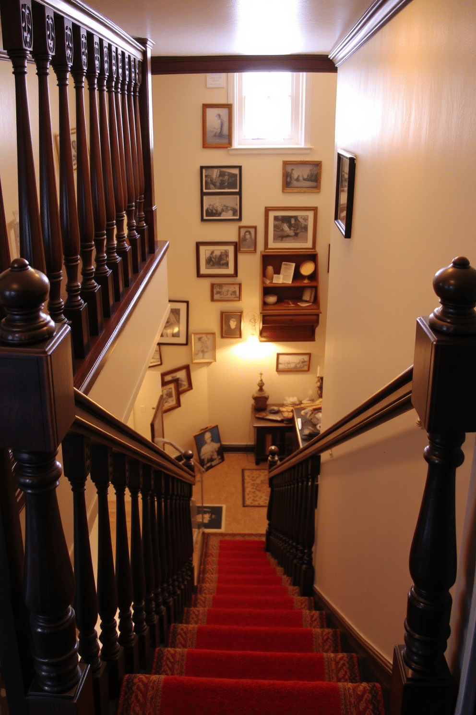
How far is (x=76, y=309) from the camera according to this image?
2.05 metres

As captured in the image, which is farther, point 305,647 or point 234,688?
point 305,647

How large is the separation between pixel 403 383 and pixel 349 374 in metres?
2.08

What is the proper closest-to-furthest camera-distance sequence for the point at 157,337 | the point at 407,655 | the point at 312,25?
the point at 407,655 → the point at 312,25 → the point at 157,337

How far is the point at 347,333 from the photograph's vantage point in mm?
3467

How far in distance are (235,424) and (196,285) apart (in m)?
2.06

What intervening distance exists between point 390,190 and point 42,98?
1352mm

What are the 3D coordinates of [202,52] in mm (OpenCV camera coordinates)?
(-232, -1979, 3973)

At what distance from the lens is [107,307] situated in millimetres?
2457

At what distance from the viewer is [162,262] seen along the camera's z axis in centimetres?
383

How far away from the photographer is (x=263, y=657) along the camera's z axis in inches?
75.5

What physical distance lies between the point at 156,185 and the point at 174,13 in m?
4.83

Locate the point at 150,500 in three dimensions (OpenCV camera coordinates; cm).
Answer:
(-29, 48, 205)

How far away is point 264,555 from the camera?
529 centimetres

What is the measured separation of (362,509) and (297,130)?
5.72 metres

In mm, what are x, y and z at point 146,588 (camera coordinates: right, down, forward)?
(-297, 752, 1992)

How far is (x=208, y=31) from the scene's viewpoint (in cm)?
319

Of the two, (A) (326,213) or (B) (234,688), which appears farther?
(A) (326,213)

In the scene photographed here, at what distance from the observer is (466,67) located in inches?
61.2

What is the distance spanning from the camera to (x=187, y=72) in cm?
425

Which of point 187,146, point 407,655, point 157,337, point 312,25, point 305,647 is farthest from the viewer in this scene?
point 187,146

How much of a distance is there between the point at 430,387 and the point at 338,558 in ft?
8.50

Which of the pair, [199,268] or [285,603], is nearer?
[285,603]
